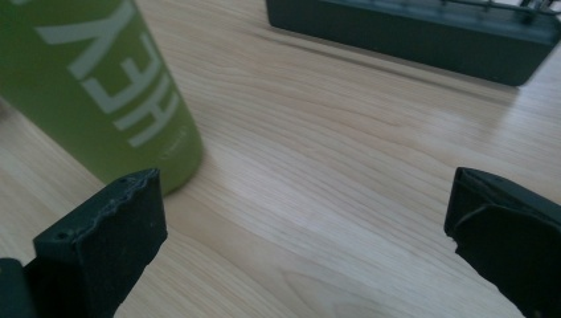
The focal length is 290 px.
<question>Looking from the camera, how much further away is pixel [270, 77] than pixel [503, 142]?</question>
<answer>approx. 6.7 cm</answer>
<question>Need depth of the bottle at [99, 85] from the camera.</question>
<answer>approx. 12.1 cm</answer>
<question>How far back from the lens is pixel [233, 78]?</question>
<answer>approx. 26.1 cm</answer>
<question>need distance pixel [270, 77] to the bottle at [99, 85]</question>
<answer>approx. 15.5 cm</answer>
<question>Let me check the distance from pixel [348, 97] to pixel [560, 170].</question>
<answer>approx. 13.9 cm</answer>
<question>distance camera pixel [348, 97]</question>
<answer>approx. 22.9 cm</answer>
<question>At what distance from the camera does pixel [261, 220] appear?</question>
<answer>approx. 17.7 cm</answer>
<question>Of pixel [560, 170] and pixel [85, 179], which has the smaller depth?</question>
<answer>pixel [560, 170]</answer>
